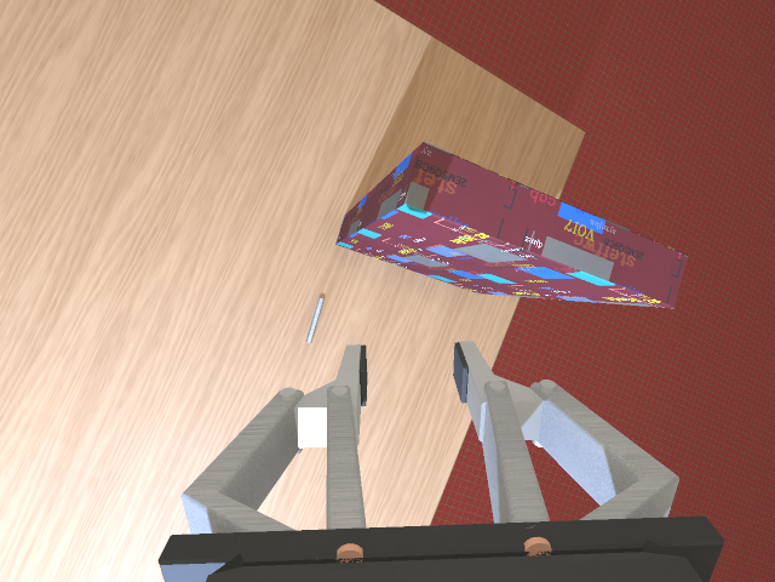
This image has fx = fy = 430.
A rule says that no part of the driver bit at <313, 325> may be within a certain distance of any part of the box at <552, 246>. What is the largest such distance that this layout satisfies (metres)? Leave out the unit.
0.06
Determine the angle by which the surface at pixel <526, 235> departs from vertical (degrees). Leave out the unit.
90
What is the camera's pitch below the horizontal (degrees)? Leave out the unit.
75
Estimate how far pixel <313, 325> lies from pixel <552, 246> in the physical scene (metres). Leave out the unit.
0.27
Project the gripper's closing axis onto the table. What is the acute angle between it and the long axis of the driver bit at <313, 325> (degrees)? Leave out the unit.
72
